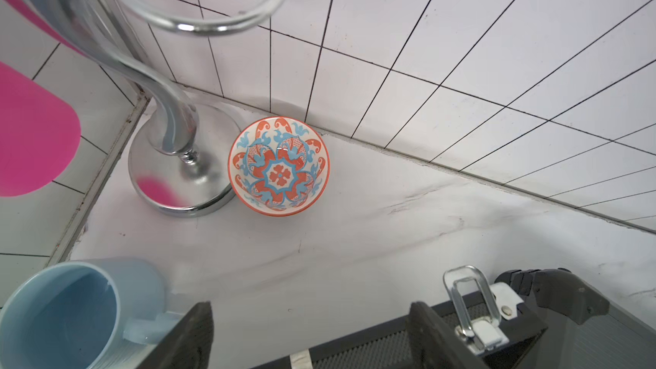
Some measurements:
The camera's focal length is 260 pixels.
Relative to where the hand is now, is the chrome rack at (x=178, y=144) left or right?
Left

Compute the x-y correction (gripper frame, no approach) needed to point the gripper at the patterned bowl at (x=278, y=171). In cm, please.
2.7 cm to the left, 7.5 cm down

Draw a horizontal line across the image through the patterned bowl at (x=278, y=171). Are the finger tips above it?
No

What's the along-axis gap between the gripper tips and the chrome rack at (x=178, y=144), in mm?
194 mm

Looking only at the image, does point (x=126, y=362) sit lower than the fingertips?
Yes

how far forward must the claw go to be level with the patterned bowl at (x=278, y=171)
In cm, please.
24.5 cm

